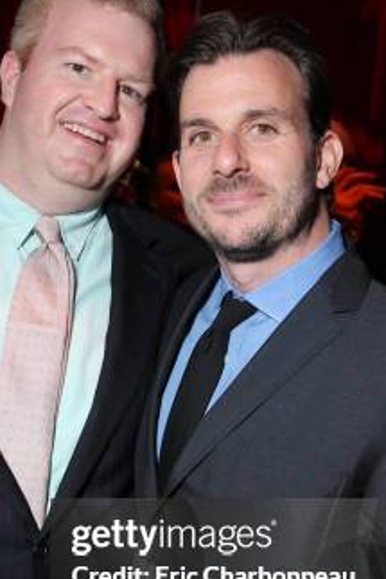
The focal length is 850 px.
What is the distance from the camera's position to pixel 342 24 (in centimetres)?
454

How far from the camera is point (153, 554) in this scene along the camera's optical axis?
4.15 ft

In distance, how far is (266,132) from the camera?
57.0 inches

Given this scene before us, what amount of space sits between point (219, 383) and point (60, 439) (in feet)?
0.92

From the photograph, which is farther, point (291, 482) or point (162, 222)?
point (162, 222)

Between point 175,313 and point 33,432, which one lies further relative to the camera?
point 175,313

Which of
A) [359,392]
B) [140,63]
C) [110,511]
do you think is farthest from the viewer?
[140,63]

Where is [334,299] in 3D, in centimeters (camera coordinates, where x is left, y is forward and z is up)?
(-20, 125, -2)

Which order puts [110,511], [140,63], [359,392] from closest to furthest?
[359,392], [110,511], [140,63]

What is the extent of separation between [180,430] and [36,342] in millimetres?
282

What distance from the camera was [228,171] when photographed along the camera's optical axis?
1400 millimetres

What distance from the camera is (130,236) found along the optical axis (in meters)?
1.69

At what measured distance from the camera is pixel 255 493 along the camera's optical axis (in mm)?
1185

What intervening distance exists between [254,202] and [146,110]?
0.40m

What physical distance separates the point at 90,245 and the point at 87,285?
4.0 inches

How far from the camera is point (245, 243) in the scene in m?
1.38

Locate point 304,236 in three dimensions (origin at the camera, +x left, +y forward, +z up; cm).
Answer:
(-18, 143, 8)

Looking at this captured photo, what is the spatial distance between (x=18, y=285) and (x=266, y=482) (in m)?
0.54

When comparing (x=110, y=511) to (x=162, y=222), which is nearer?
(x=110, y=511)

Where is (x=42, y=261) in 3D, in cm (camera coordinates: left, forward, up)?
(26, 146, 5)

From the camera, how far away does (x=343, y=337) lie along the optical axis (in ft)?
3.98

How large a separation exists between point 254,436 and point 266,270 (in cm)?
32

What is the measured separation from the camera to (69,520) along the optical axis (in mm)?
1308
